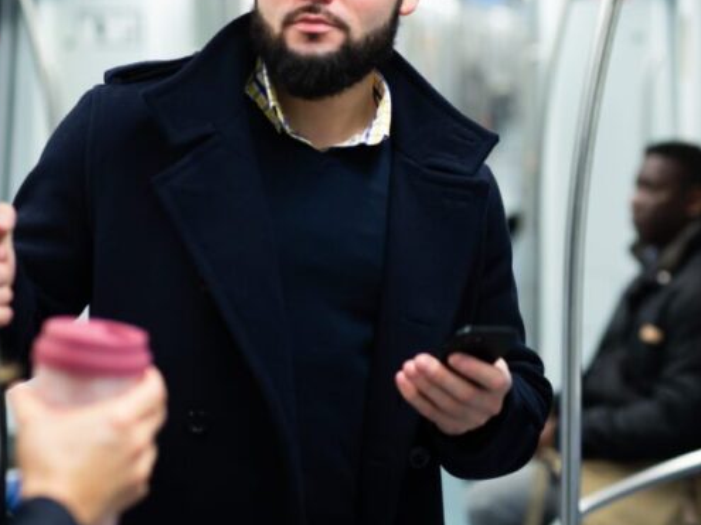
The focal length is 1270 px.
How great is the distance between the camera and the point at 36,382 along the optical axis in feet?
3.44

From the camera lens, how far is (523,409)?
177 centimetres

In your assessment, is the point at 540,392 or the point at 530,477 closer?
the point at 540,392

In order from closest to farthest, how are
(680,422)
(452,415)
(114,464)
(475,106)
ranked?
(114,464)
(452,415)
(680,422)
(475,106)

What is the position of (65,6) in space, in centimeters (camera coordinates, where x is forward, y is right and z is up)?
(559, -126, 114)

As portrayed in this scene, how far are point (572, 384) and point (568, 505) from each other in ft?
0.73

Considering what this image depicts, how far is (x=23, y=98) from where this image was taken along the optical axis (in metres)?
5.50

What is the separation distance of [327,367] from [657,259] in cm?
271

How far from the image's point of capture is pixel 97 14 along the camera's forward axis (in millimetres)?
5628

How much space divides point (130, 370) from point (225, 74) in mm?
864

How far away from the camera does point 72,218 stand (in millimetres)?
1764

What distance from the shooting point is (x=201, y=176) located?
171 cm

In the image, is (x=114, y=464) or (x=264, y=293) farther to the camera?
(x=264, y=293)

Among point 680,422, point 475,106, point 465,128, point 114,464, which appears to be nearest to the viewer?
point 114,464

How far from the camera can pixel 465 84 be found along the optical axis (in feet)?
33.2

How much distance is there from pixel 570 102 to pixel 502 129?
188 inches

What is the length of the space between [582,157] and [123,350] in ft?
4.50

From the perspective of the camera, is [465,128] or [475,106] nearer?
[465,128]

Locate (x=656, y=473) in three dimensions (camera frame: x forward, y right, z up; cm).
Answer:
(328, 79, -54)

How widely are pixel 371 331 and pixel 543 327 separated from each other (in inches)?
183

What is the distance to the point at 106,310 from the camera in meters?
1.74

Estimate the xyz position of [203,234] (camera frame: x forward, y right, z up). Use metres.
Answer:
(1.70, -0.20, 0.04)

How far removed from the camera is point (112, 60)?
5685mm
